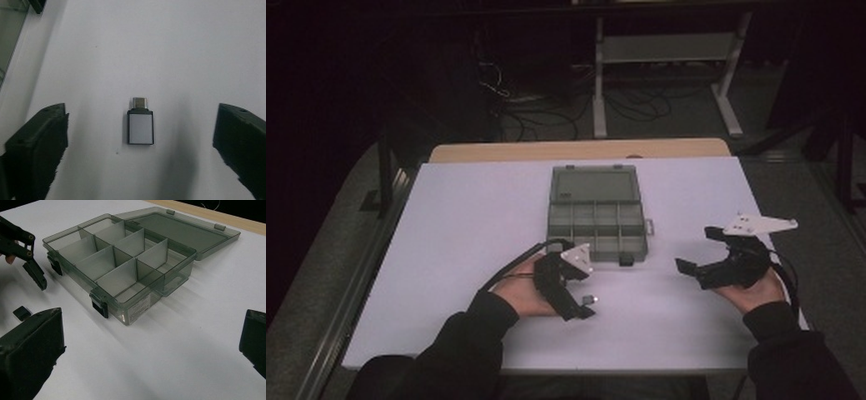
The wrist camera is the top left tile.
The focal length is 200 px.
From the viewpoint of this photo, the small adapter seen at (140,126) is 4.4 in away.
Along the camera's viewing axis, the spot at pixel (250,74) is 5.4 in out.
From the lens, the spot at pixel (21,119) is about 4.4 in away.
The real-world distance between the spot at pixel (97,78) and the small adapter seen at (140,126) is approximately 1.6 in.
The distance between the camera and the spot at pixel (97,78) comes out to 4.9 in.
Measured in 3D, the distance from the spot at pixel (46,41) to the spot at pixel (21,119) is 2.0 in.
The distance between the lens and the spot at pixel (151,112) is 4.5 in.
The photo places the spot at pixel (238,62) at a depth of 5.5 in.
